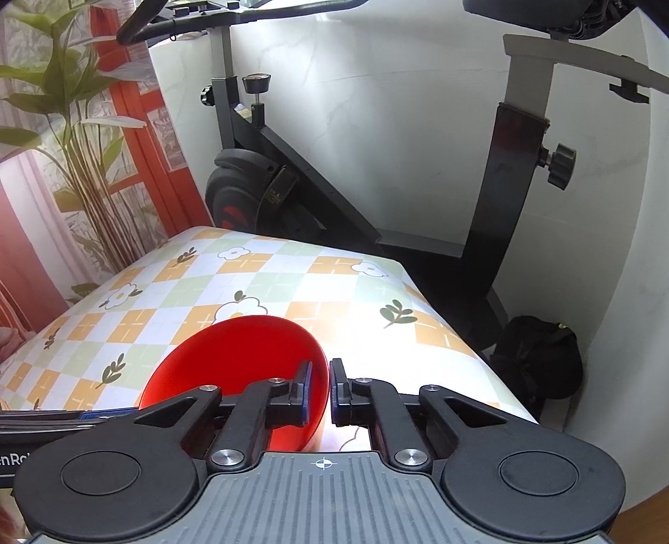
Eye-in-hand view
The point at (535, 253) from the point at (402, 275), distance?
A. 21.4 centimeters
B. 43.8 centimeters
B. 43.8 centimeters
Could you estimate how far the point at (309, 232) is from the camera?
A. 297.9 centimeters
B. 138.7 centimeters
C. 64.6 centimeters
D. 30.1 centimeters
C. 64.6 centimeters
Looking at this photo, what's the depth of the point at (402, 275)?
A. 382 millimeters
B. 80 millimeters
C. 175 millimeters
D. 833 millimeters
A. 382 millimeters
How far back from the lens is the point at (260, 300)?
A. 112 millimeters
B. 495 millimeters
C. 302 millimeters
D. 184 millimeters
C. 302 millimeters
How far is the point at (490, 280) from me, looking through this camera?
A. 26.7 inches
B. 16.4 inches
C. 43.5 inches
B. 16.4 inches
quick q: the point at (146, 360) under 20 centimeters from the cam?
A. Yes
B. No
B. No
